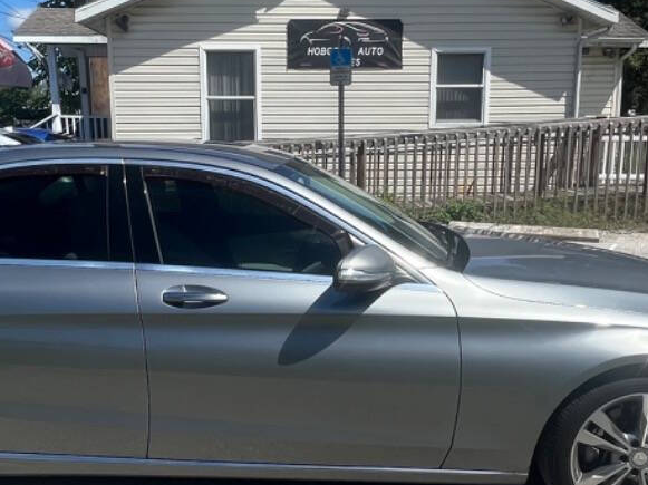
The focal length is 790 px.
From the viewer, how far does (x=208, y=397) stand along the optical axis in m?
3.07

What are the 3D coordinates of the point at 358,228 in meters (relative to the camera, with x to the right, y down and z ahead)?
(0.13, -0.06, 3.18)

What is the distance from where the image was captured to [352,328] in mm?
3038

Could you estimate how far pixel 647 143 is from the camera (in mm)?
10843

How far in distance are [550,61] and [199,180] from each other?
454 inches

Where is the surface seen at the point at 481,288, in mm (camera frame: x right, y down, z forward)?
(610, 180, 3113)

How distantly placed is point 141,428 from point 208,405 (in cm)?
30

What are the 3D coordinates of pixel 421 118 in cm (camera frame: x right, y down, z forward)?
(164, -210, 1369)

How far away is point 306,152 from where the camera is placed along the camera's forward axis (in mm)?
11637

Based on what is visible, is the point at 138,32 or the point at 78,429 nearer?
the point at 78,429

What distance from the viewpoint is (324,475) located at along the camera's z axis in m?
3.17

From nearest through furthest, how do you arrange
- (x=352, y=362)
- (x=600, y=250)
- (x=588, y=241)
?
(x=352, y=362), (x=600, y=250), (x=588, y=241)

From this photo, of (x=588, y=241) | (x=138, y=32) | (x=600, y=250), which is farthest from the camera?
(x=138, y=32)

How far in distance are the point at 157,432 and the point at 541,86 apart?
11.9m

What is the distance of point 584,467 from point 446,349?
2.44 ft

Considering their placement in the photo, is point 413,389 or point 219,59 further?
point 219,59

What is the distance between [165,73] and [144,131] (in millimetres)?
1026

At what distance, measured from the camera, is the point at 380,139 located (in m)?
11.2

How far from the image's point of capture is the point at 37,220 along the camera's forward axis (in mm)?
3255

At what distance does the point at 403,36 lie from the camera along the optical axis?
1344 cm

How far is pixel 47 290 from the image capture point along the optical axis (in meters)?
3.08

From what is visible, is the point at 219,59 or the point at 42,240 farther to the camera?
the point at 219,59

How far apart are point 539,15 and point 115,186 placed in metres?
11.7
